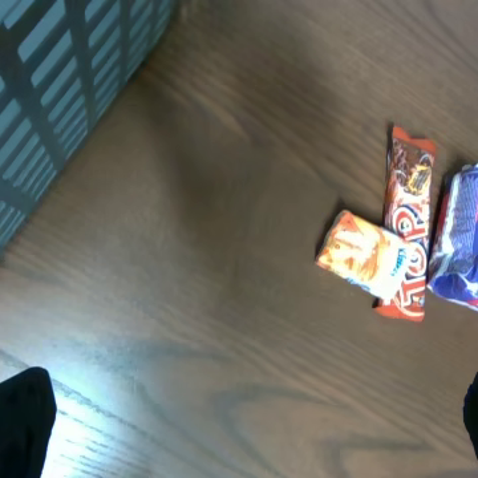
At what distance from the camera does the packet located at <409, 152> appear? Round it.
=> 41 cm
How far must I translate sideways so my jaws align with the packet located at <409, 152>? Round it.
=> 14 cm right
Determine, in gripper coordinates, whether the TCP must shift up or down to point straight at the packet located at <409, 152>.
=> down
